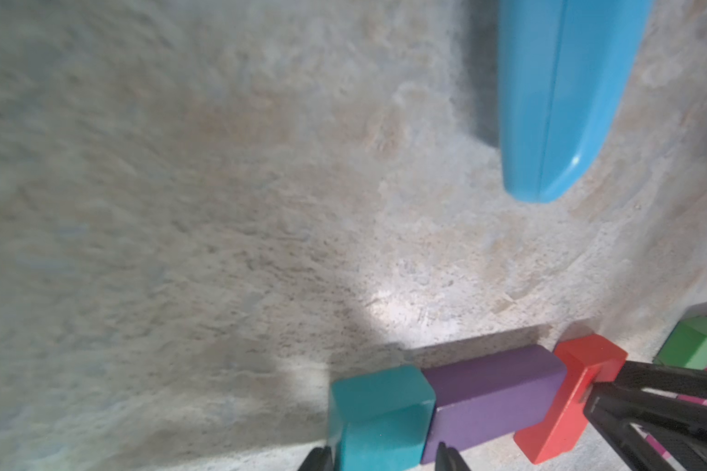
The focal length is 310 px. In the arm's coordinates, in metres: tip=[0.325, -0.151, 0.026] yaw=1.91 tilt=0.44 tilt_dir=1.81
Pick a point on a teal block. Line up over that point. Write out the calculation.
Teal block: pixel (379, 424)
Going straight down, the gripper lands at: (387, 456)
Offset right in the picture ≈ -0.003 m
Offset up in the picture ≈ 0.016 m
Picture right, in the arm's axes = (cos(yaw), sin(yaw)) = (cos(1.91), sin(1.91)) = (-0.333, 0.943)
Picture up, in the arm's axes = (-sin(yaw), cos(yaw)) = (-0.943, -0.333)
Move = offset right × picture right + offset up × picture up = -0.003 × (-0.333, 0.943) + 0.016 × (-0.943, -0.333) = (-0.014, -0.008) m
Goal = tip + move = (0.325, -0.151) + (-0.014, -0.008) = (0.311, -0.159) m
Distance to move = √((-0.014)² + (-0.008)²) = 0.016 m
Already lined up (within 0.02 m)? 0.016 < 0.02, so yes
